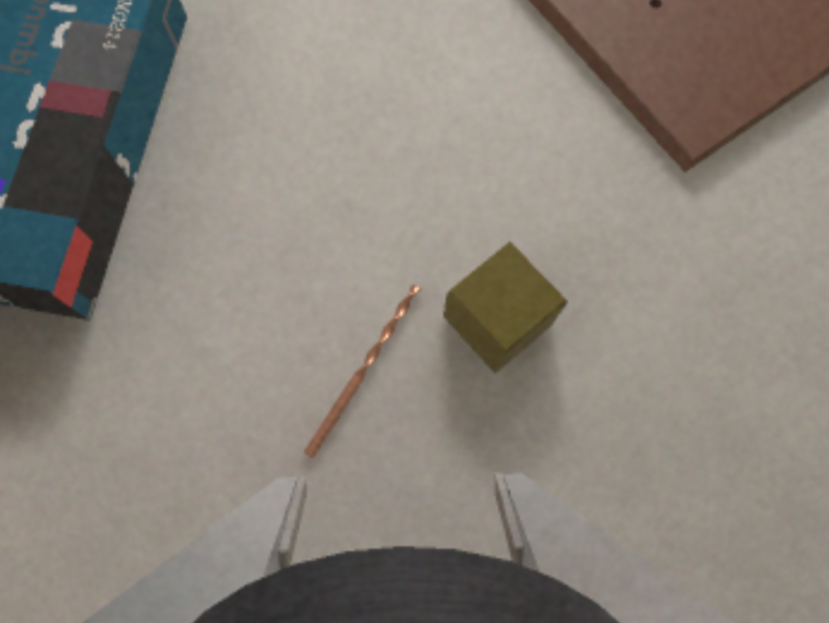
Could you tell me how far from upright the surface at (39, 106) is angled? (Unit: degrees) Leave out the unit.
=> 90
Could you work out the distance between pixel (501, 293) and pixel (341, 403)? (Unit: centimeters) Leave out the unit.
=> 6
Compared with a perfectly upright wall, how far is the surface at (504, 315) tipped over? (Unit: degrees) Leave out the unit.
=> 90
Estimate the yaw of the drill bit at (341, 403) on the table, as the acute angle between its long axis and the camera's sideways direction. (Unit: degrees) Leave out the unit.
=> 59
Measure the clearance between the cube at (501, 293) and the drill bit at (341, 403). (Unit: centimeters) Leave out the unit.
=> 1
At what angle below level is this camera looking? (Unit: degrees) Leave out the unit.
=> 72
